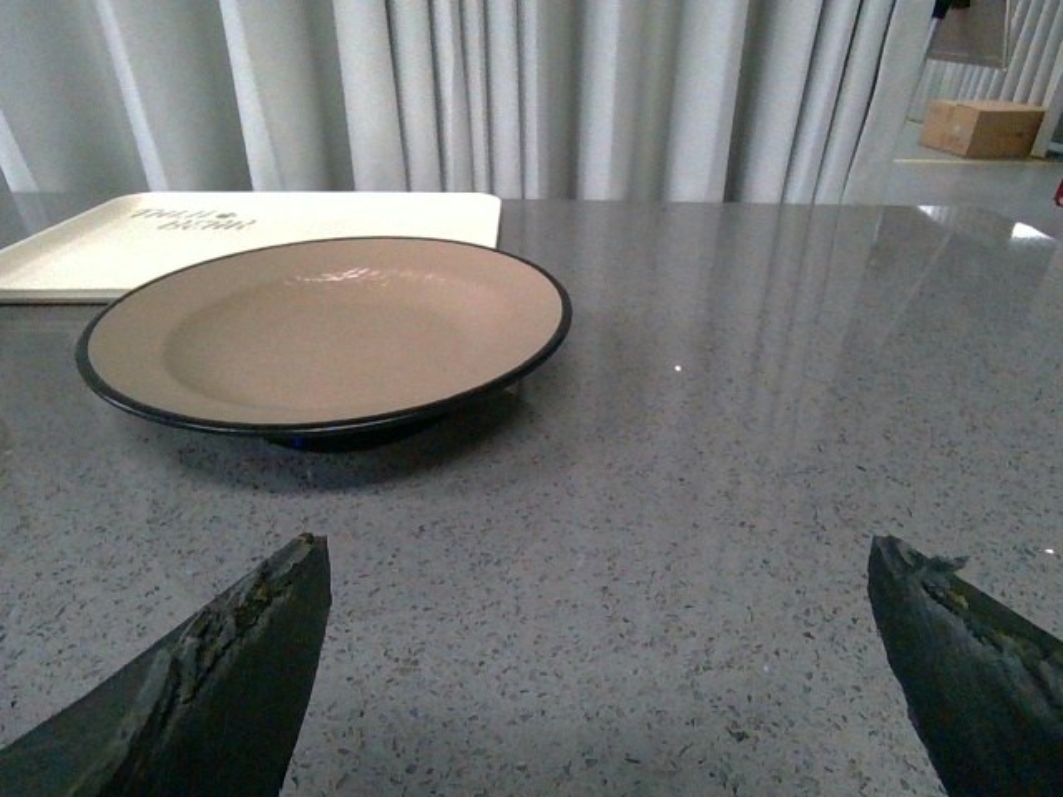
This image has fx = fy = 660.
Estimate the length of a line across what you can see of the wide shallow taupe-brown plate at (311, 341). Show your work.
Physical size ≈ 21.4 cm
Edge pixels: (84, 375), (569, 303)
Apparent size = √((569 - 84)² + (375 - 303)²) = 490 px
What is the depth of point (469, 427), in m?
0.319
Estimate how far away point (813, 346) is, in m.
0.404
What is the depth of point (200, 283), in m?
0.362
